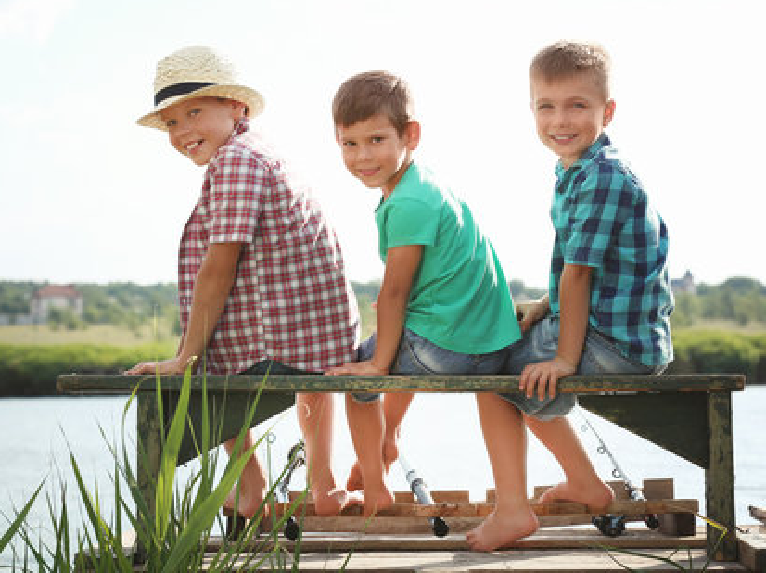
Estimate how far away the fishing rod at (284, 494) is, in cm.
332.0
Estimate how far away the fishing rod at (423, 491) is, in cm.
360.5
